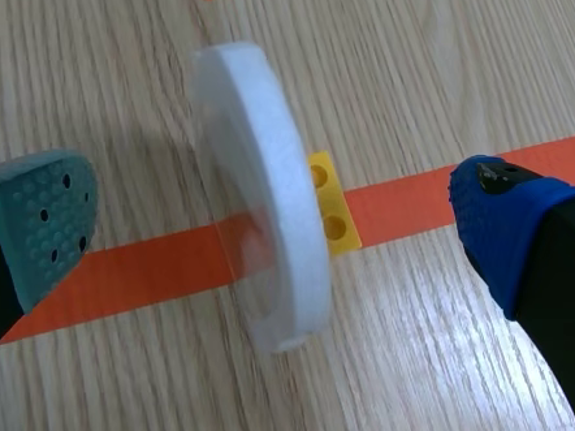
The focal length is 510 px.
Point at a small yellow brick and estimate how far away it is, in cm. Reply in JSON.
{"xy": [333, 211], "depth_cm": 15.3}
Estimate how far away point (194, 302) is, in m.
0.161
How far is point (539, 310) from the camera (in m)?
0.096
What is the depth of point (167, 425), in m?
0.150
